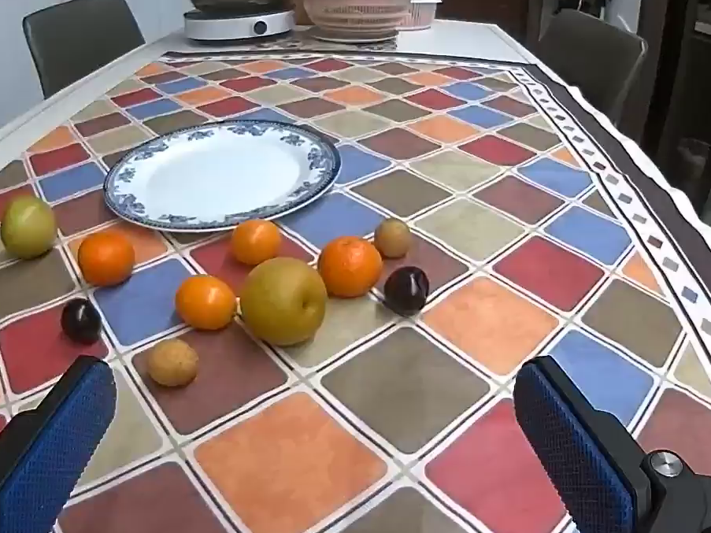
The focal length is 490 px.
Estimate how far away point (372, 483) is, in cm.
19.2
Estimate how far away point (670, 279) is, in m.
0.30
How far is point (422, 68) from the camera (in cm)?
77.2
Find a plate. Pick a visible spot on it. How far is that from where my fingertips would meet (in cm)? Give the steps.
Where the fingertips would meet: pixel (319, 349), depth ≈ 12.9 cm
Plate: pixel (218, 175), depth ≈ 44.1 cm
Ahead = object depth - fingertip depth = 44.1 - 12.9 = 31.2 cm
Right of the fingertips ≈ -9.0 cm
Down from the fingertips ≈ -7.3 cm
Distance = sqrt(ahead^2 + right^2 + down^2) = sqrt(31.2^2 + (-9.0)^2 + (-7.3)^2) = 33.3 cm
